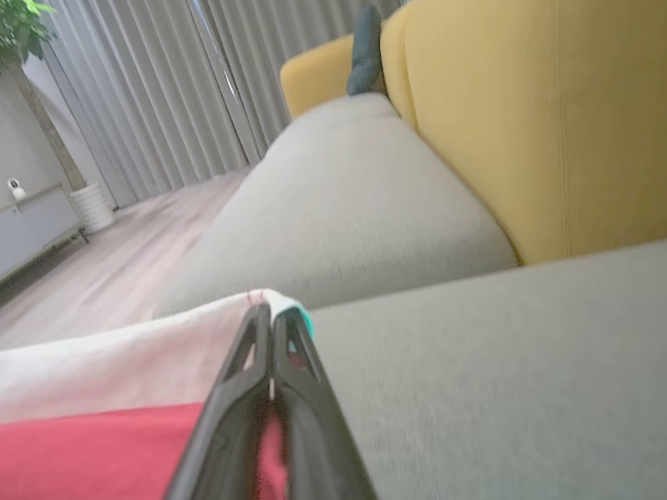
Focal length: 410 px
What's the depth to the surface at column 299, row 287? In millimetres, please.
roughly 580 mm
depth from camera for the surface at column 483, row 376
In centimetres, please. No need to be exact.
roughly 27 cm
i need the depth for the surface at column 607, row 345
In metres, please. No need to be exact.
roughly 0.27 m
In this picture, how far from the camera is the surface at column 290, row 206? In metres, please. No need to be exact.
roughly 0.79 m
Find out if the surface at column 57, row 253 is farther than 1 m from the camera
yes
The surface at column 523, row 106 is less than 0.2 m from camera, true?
no
